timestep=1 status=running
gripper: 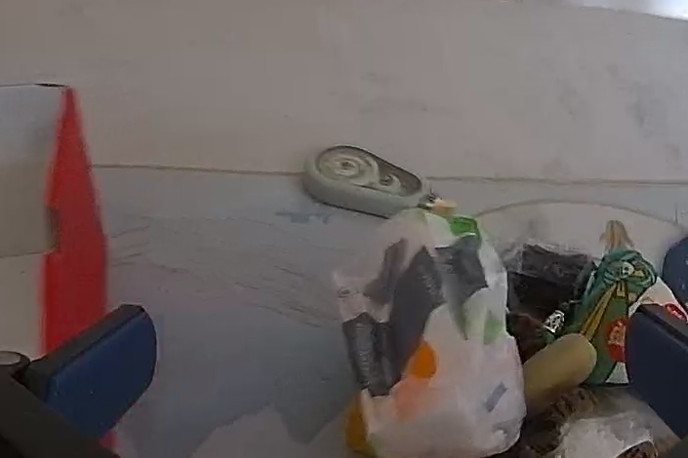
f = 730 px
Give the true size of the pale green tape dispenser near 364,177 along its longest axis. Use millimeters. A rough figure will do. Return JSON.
{"estimate_mm": 79}

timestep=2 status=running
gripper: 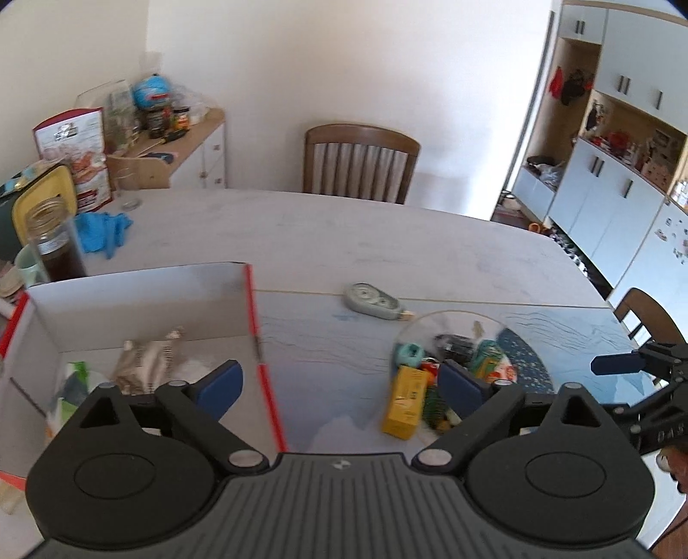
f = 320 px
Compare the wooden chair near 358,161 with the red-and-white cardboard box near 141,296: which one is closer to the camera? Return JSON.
{"estimate": "red-and-white cardboard box"}

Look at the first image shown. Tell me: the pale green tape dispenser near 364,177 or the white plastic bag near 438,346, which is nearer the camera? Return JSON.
{"estimate": "white plastic bag"}

